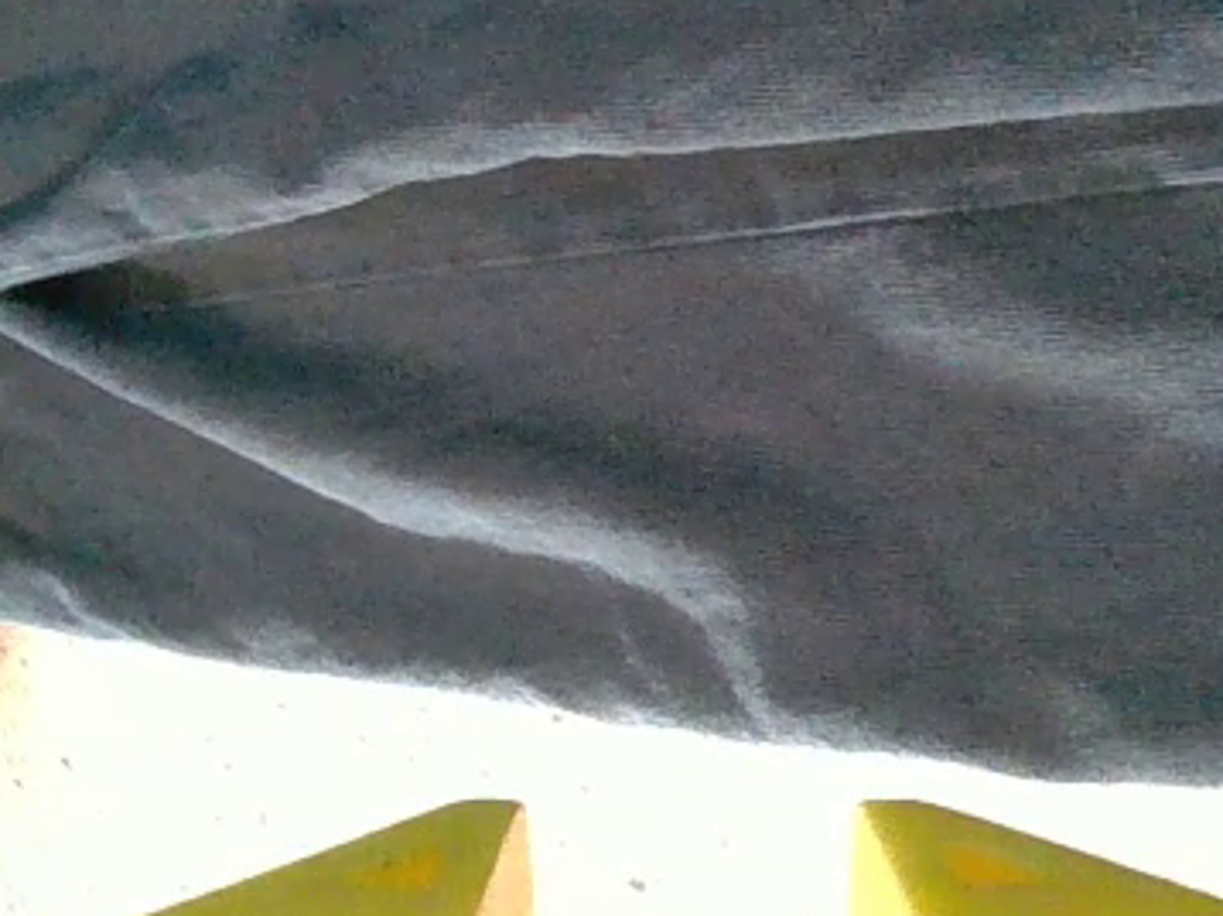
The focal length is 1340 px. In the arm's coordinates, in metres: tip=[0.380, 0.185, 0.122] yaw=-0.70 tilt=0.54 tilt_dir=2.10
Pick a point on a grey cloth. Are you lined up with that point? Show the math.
Grey cloth: pixel (917, 145)
Where the gripper would land: (1074, 417)
Offset right in the image: about -0.024 m
Offset up in the image: about 0.036 m
Image right, in the arm's axes = (cos(yaw), sin(yaw)) = (cos(-0.70), sin(-0.70)) = (0.765, -0.644)
Image up, in the arm's axes = (-sin(yaw), cos(yaw)) = (0.644, 0.765)
Move = offset right * image right + offset up * image up = -0.024 * (0.765, -0.644) + 0.036 * (0.644, 0.765) = (0.005, 0.043) m
Target = tip + move = (0.380, 0.185) + (0.005, 0.043) = (0.385, 0.228) m
Distance to move = sqrt(0.005^2 + 0.043^2) = 0.043 m
Lined up (within 0.02 m)? 0.043 >= 0.02, so no
